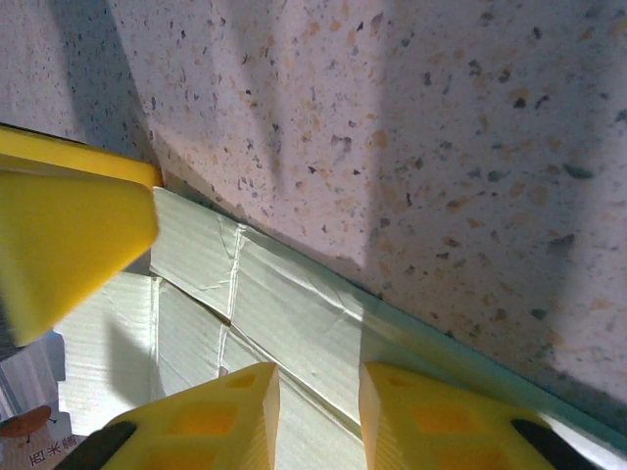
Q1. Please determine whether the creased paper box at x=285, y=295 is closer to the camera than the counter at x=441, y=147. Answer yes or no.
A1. No

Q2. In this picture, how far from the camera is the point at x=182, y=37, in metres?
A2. About 0.120 metres

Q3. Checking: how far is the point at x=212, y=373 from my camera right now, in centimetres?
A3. About 14.4 centimetres

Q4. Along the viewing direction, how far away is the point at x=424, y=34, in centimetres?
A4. About 7.1 centimetres

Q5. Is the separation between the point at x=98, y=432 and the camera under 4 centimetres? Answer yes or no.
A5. No

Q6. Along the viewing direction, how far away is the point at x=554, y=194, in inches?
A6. About 2.4 inches

